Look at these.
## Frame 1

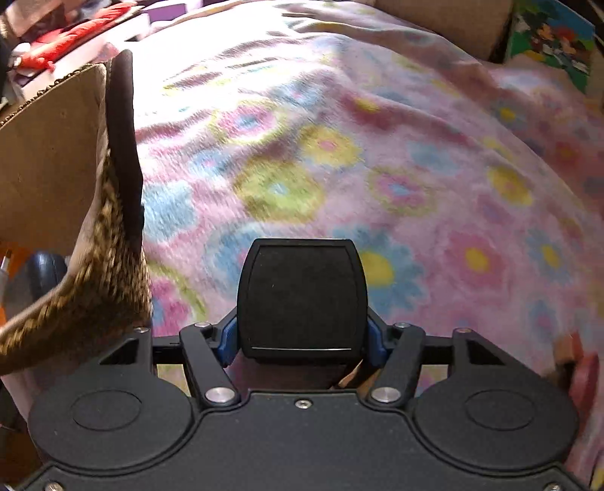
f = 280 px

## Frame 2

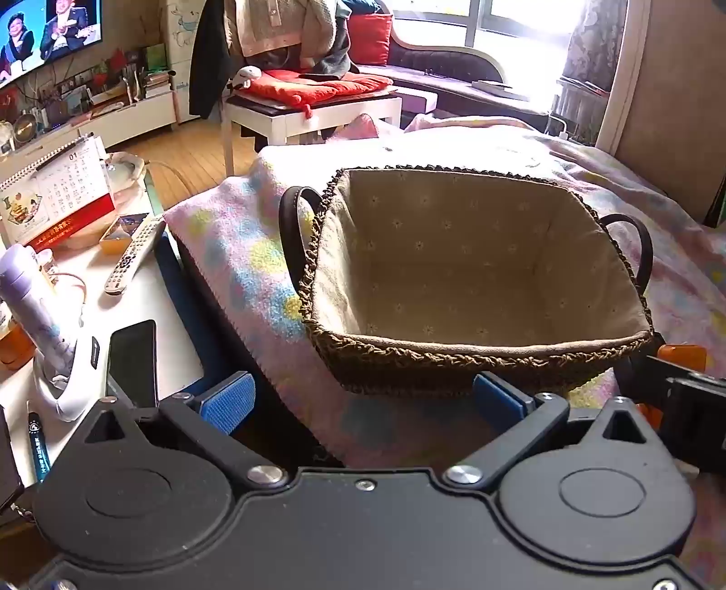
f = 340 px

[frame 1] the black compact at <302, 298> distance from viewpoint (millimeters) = 120
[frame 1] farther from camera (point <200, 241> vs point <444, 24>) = point <444, 24>
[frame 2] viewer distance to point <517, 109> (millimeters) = 1074
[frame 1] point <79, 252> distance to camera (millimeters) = 69
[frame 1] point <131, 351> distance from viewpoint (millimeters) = 79
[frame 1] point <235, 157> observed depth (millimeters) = 210
